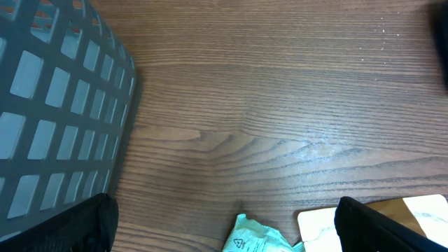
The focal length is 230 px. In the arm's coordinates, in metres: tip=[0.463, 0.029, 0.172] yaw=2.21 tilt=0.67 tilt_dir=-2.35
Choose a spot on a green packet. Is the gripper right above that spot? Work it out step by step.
Green packet: at (254, 237)
Spot straight below the gripper: (241, 185)
Offset right in the picture ≈ 0.014 m
Offset up in the picture ≈ -0.052 m
Picture right, in the arm's axes = (cos(yaw), sin(yaw)) = (cos(2.21), sin(2.21)) = (-0.597, 0.803)
Picture up, in the arm's axes = (-sin(yaw), cos(yaw)) = (-0.803, -0.597)
Move = offset right × picture right + offset up × picture up = 0.014 × (-0.597, 0.803) + (-0.052) × (-0.803, -0.597) = (0.033, 0.042) m
Target = tip + move = (0.463, 0.029) + (0.033, 0.042) = (0.496, 0.071) m
Distance to move = √(0.033² + 0.042²) = 0.053 m
Lined up (within 0.02 m)? 0.053 ≥ 0.02, so no
